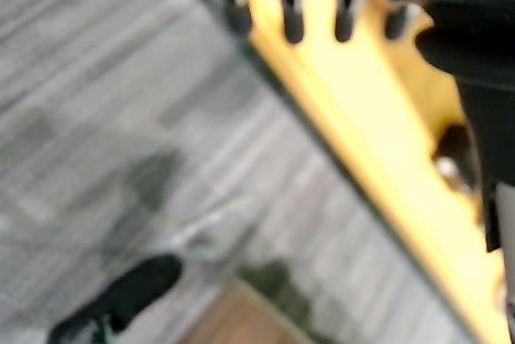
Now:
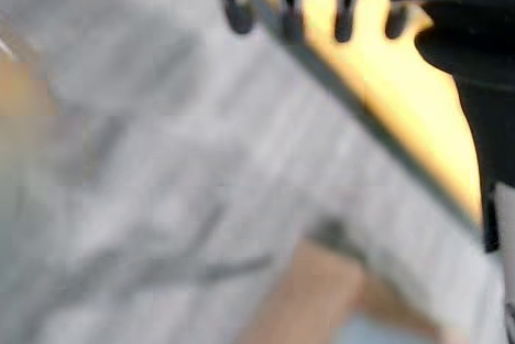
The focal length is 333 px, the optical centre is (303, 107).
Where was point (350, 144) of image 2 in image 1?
[313, 175]
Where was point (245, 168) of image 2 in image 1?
[185, 183]
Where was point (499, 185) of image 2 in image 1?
on the gripper
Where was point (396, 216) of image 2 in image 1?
[356, 261]
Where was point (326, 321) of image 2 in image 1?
out of view
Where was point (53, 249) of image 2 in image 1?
out of view
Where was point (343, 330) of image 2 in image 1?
out of view
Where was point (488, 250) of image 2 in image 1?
on the gripper
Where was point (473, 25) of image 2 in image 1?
on the gripper
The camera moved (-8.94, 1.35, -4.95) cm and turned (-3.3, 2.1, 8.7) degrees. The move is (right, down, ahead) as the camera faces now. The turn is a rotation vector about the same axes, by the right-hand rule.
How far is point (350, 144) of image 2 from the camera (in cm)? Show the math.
Same point in image 1: (313, 175)
Lens distortion: small
Without the rotation = (313, 175) rotated by (3.3, -2.1, -8.7) degrees = (309, 154)
Parallax in x = 309 − 350 = -41 px
Pixels from centre = 309 − 303 = 6 px
Depth = (focal length × move right − pixels from centre × move ahead) / parallax = (333 × (-8.94) − 6 × (-4.95)) / (-41) = (-2977.02 − (-29.7)) / (-41) = -2947.32 / (-41) = 71.9 cm
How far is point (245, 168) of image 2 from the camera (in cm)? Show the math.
Same point in image 1: (185, 183)
Lens distortion: small
Without the rotation = (185, 183) rotated by (3.3, -2.1, -8.7) degrees = (184, 182)
Parallax in x = 184 − 245 = -61 px
Pixels from centre = 184 − 303 = -119 px
Depth = (focal length × move right − pixels from centre × move ahead) / parallax = (333 × (-8.94) − (-119) × (-4.95)) / (-61) = (-2977.02 − 589.05) / (-61) = -3566.07 / (-61) = 58.5 cm
